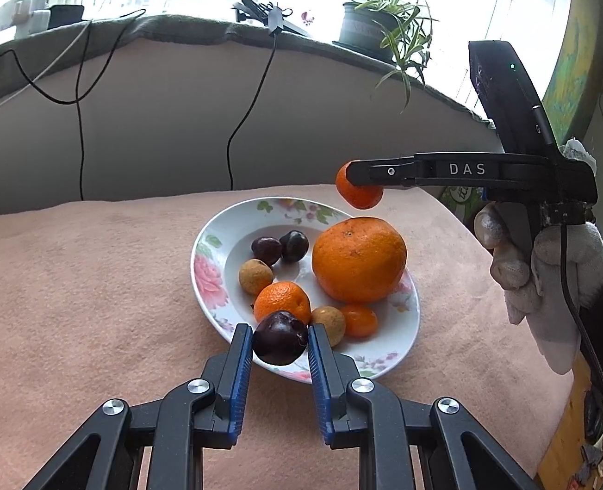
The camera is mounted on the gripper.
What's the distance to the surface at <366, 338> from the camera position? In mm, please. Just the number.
200

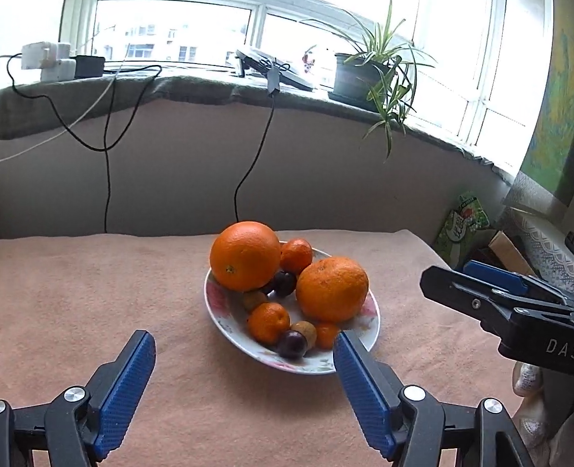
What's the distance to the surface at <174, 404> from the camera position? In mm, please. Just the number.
188

